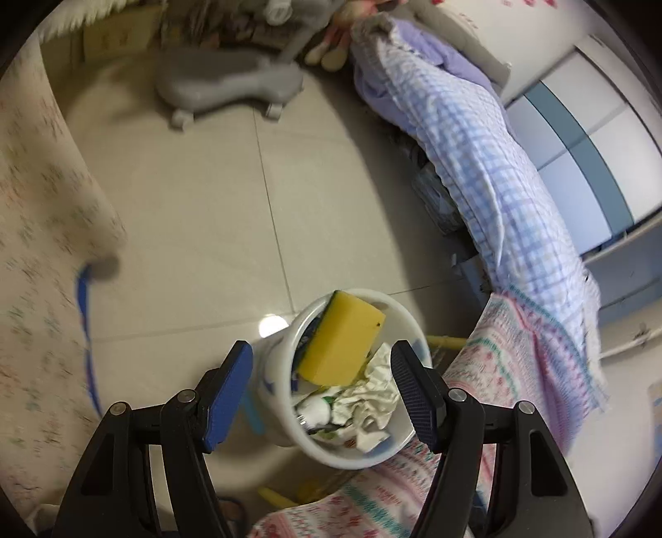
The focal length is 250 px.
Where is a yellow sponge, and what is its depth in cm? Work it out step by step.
Pixel: (336, 351)
Opposite edges: (320, 385), (362, 300)
Size in pixels = √((362 − 320)² + (385 − 300)²) = 95 px
Real size ≈ 8.9 cm
Distance from the camera = focal length × real size / size in pixels = 250 × 8.9 / 95 = 23.4 cm
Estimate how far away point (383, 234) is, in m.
0.779
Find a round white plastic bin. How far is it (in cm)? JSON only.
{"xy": [274, 357], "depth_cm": 21.4}
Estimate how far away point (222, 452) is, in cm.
39.1
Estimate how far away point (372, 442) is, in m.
0.229
